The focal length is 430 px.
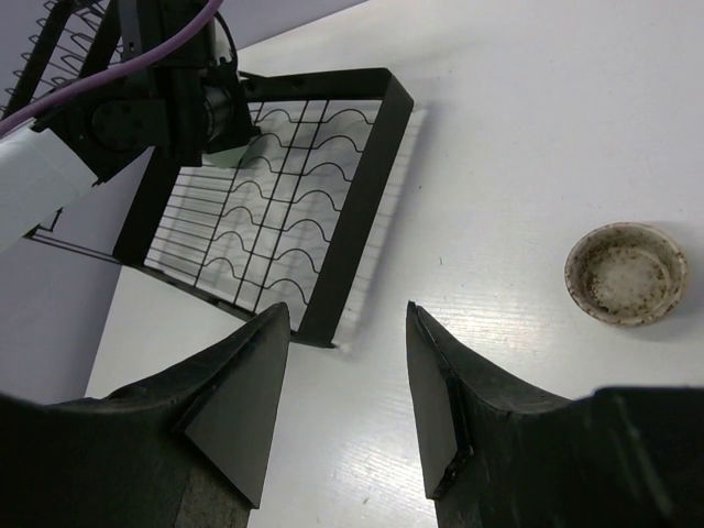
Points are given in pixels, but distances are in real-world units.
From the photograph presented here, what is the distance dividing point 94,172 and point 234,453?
31.2 cm

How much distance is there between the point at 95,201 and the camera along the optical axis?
0.751 metres

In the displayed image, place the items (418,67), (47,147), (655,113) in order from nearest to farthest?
1. (47,147)
2. (655,113)
3. (418,67)

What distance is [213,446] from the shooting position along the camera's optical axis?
78 mm

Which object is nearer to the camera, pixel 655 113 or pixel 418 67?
pixel 655 113

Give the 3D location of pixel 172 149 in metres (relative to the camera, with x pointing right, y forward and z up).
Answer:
(-0.161, 0.365, 0.096)

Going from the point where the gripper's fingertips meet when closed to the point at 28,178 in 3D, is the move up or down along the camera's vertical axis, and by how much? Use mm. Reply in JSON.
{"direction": "up", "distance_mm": 76}

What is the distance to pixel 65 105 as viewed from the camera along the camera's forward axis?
0.300 meters

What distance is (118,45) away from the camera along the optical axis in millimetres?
520

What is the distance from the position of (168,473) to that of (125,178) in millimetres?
858

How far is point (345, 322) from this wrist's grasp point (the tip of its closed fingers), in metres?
0.307

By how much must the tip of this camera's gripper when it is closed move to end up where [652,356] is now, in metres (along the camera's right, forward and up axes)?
(0.210, 0.150, -0.049)

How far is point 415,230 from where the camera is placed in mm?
437

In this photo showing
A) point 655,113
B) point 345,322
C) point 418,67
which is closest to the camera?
point 655,113

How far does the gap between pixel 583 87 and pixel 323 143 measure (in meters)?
0.278

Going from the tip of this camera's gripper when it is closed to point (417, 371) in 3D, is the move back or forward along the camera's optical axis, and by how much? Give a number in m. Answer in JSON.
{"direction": "back", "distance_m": 0.030}

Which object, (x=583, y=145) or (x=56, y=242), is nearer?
(x=583, y=145)

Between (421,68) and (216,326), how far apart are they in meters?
0.408

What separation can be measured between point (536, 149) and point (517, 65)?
98mm

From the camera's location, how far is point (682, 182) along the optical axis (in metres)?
0.319

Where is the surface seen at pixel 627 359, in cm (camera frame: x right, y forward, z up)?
(19.2, 30.8, -7.0)

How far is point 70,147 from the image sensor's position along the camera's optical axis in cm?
30.8

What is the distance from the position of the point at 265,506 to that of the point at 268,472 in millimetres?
32

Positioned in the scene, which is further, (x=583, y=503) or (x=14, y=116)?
(x=14, y=116)

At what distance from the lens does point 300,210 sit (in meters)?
0.509

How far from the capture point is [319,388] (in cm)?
44.8

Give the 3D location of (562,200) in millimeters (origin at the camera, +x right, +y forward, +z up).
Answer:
(171, 364, 52)
